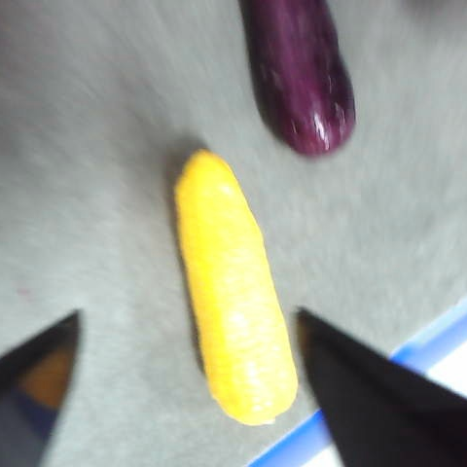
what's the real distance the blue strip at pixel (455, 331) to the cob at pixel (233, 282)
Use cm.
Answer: Straight line: 18.4 cm.
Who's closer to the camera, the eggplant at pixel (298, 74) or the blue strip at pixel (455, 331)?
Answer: The eggplant, it seems.
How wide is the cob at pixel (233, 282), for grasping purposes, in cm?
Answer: Maybe 4.1 cm.
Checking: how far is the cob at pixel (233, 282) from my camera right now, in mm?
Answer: About 205 mm from the camera.
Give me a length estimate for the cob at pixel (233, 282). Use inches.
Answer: About 5.3 in.
